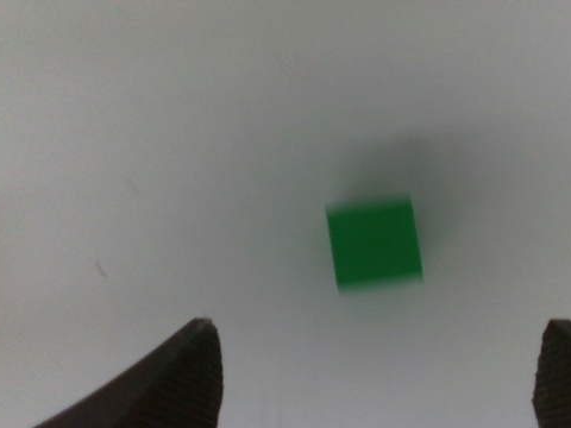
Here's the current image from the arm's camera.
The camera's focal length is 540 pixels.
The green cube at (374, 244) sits eighteen centimetres from the gripper's fingertips.
